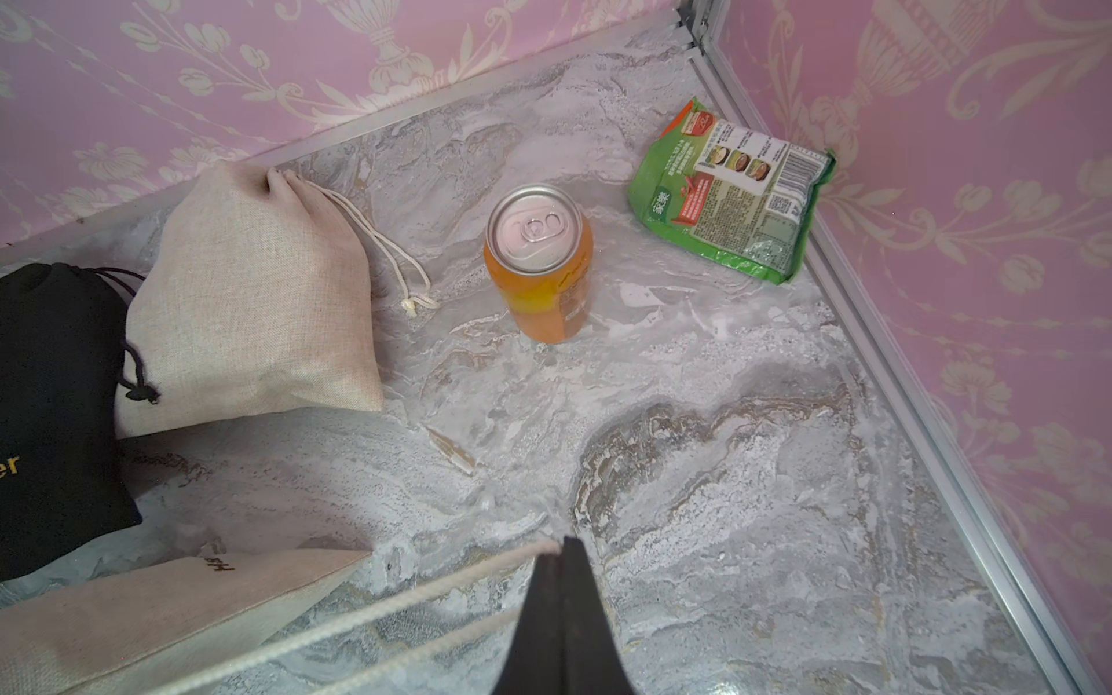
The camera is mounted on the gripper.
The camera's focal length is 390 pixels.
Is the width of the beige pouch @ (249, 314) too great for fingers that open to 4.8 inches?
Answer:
Yes
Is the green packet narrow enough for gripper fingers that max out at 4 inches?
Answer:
No
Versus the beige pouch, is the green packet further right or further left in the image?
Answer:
Right
